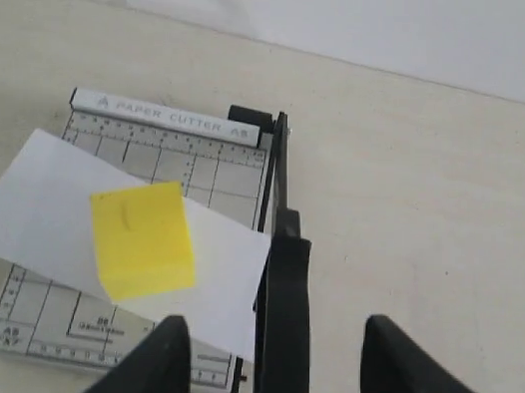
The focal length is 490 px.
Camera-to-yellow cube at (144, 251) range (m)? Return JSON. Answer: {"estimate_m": 0.323}
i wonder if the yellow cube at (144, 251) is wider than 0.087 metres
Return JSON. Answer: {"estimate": false}
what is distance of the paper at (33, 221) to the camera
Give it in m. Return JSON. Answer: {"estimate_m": 0.382}
